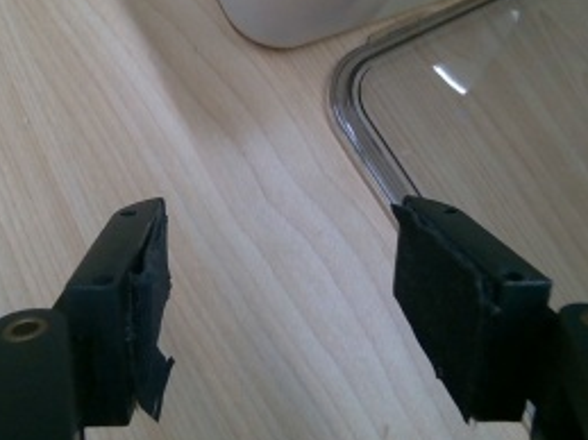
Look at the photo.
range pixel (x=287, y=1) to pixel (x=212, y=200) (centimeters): 7.9
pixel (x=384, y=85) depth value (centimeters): 22.3
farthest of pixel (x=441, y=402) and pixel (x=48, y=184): pixel (x=441, y=402)
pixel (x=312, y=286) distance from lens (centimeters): 19.2
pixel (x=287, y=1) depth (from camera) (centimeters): 17.8
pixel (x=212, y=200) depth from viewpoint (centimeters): 18.8
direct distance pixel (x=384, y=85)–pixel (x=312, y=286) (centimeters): 9.8
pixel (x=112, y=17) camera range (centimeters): 19.5
